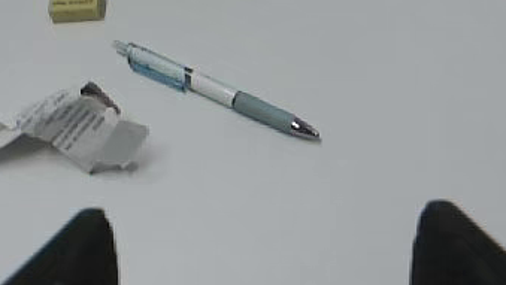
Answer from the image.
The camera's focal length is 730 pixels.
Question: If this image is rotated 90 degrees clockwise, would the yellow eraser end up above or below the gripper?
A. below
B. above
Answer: B

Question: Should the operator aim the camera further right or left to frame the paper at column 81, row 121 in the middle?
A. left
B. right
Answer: A

